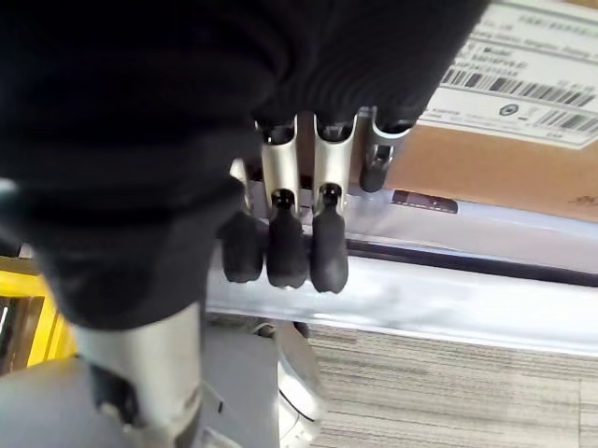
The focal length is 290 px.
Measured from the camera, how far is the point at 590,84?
0.100 metres

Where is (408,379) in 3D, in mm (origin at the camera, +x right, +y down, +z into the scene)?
(248, 282, 592)

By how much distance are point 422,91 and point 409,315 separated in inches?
3.77

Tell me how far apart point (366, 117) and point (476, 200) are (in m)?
0.087

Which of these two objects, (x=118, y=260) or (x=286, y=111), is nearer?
(x=118, y=260)

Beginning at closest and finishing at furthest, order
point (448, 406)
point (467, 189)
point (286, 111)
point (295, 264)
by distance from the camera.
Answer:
point (286, 111) < point (295, 264) < point (467, 189) < point (448, 406)

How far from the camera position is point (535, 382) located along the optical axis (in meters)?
0.604

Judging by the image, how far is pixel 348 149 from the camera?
0.343ft

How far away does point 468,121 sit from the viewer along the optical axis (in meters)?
0.119

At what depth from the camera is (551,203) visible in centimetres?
14.6

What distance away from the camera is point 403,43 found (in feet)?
0.201

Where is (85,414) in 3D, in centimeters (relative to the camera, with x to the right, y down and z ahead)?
(-7.2, 6.4, 10.6)

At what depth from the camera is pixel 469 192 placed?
0.148 m

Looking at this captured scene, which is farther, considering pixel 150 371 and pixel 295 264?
pixel 295 264

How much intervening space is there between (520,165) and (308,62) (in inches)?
4.89

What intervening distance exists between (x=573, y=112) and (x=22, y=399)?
0.763ft

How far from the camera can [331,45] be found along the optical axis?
0.204ft

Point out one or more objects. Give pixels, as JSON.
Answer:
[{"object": "plastic box", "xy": [448, 290]}]
